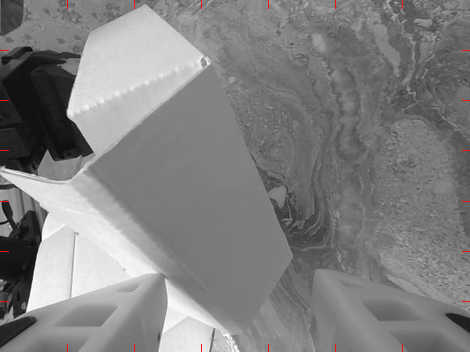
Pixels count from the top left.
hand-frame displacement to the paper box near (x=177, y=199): Left 0.02 m, up 0.03 m, back 0.00 m
